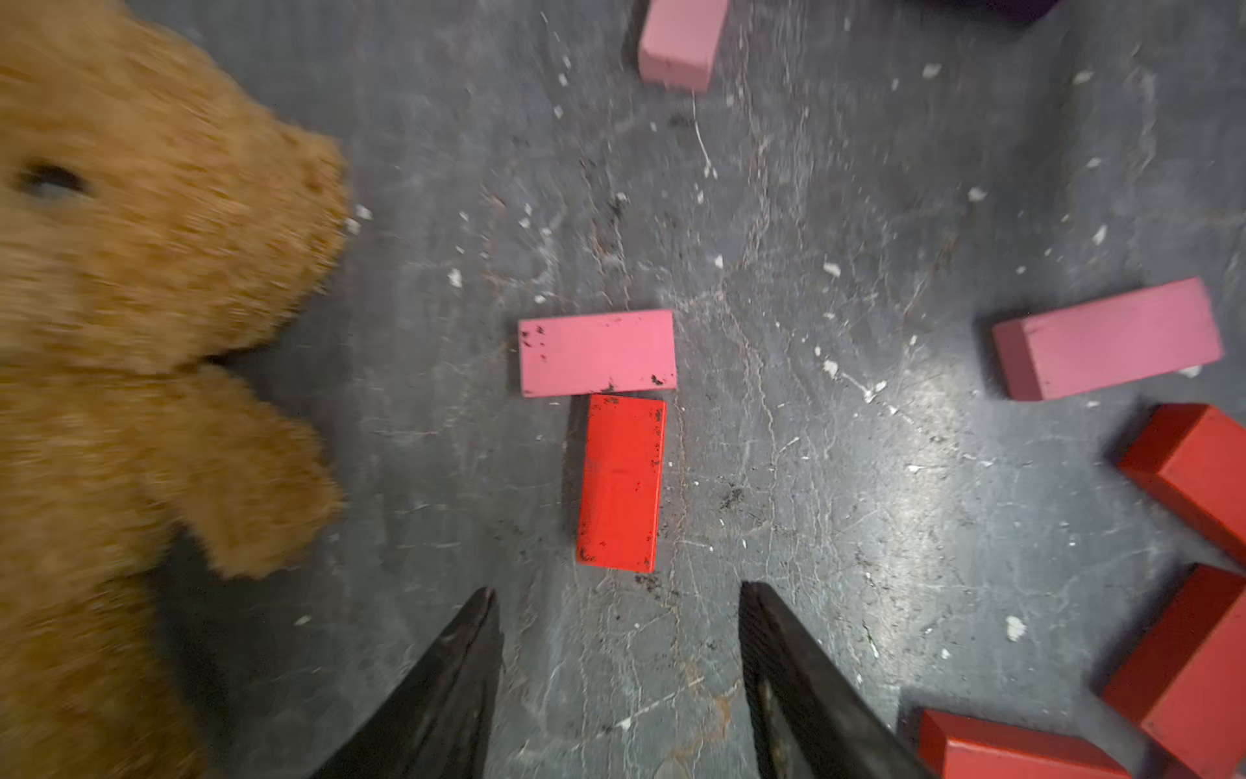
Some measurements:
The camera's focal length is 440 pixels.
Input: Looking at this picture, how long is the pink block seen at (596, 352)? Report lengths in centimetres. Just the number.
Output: 5.9
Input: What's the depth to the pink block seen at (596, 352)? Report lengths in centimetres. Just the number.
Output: 16.5
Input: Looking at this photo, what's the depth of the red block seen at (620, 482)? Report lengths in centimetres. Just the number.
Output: 16.2
